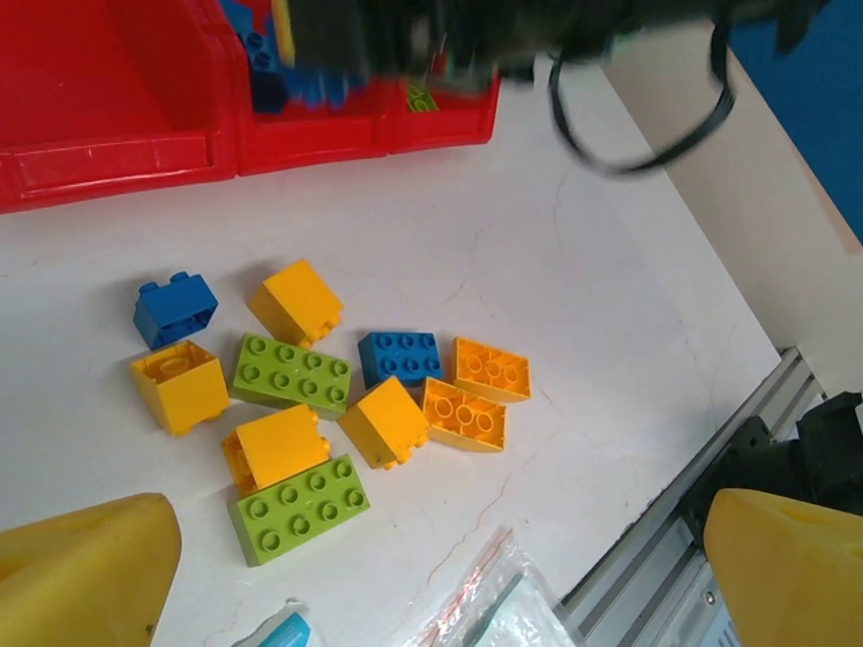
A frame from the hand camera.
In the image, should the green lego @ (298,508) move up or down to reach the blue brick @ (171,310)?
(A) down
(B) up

B

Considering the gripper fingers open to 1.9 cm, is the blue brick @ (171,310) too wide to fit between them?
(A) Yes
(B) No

A

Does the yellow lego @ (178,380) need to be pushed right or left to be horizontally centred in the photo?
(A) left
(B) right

B

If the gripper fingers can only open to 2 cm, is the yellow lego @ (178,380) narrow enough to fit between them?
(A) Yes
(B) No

B

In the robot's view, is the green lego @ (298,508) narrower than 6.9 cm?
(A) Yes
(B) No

A

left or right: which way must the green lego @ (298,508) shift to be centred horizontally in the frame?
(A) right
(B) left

A

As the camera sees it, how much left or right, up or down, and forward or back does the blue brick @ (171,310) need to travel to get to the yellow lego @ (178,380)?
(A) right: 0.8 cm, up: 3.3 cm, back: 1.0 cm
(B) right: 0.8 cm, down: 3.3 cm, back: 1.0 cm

B

